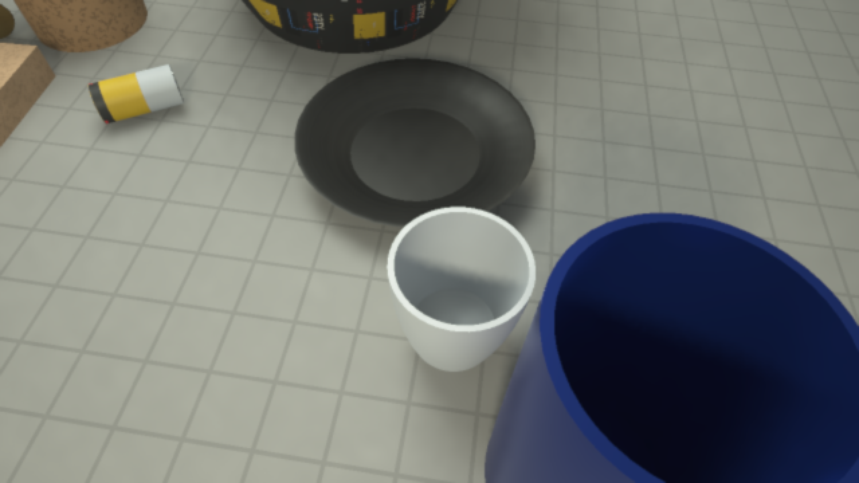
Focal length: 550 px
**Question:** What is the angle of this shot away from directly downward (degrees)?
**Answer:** 36

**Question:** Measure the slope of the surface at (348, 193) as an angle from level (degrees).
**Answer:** 29

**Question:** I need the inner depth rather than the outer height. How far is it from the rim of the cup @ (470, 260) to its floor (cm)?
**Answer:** 5.5

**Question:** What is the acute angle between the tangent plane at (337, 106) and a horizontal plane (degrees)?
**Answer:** 29

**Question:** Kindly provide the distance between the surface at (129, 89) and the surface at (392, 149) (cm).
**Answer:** 17.0

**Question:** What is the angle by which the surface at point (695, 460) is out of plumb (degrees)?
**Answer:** 1

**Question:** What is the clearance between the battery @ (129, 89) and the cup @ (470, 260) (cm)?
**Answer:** 21.1

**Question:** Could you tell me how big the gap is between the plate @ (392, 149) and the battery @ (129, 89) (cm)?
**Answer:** 8.6

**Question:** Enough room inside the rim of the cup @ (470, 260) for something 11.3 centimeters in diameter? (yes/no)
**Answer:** No

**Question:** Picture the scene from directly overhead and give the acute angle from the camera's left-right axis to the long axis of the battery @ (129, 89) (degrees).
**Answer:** 26

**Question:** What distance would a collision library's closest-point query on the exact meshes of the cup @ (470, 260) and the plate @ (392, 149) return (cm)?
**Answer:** 2.6

